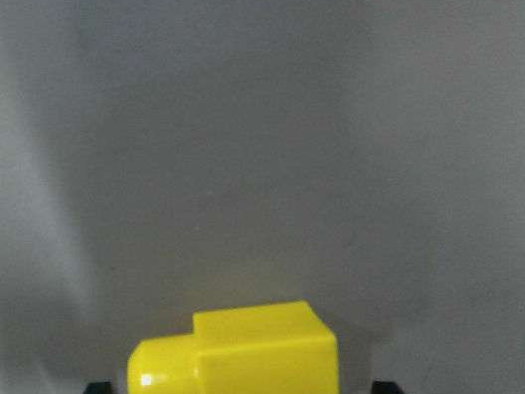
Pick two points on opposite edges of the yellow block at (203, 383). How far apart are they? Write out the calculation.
Physical size ≈ 5.8 cm
Opposite edges: (128, 383), (337, 383)
Size in the image = 337 − 128 = 209 px
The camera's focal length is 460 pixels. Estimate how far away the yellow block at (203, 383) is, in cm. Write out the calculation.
Depth = focal length × physical size / size in the image = 460 × 5.8 / 209 = 12.8 cm
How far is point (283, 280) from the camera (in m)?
0.153
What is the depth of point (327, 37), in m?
0.142
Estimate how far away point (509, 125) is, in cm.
15.1
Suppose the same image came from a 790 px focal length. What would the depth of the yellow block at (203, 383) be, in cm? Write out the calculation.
Depth = focal length × physical size / size in the image = 790 × 5.8 / 209 = 21.9 cm
